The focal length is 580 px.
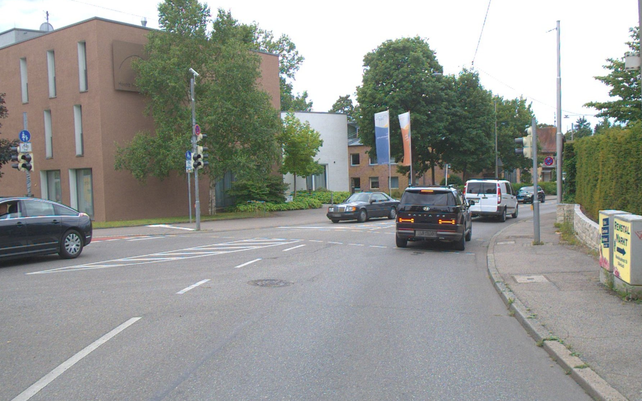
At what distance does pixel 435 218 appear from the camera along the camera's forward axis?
15139 millimetres

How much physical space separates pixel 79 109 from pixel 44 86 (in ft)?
10.8

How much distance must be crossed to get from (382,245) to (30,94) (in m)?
25.2

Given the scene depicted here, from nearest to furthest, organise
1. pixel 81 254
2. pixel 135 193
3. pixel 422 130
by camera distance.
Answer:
pixel 81 254 < pixel 135 193 < pixel 422 130

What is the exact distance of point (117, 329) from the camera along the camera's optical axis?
6.63 meters

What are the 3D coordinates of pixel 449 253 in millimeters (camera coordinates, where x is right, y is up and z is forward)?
(3338, -1313, 15079)

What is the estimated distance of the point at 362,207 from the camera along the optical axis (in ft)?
88.1

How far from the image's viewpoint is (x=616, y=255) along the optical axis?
8.68 m

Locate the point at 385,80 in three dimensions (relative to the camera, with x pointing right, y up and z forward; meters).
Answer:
(5.42, 9.60, 48.55)

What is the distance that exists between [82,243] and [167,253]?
2049mm

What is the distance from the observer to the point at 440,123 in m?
50.0

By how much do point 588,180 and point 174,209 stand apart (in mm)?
22708

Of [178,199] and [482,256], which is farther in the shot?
[178,199]

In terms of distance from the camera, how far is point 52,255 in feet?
44.1

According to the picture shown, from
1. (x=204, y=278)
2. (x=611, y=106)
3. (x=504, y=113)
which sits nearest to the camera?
(x=204, y=278)

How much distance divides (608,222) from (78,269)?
10.1 metres

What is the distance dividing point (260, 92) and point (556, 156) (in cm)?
1558

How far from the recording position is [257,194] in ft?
117

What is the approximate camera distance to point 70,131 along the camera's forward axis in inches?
1247

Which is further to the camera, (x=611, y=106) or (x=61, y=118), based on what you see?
(x=61, y=118)

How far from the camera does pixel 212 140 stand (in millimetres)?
28749

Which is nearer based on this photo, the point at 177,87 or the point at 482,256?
the point at 482,256

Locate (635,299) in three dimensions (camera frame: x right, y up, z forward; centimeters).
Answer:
(419, -126, 771)
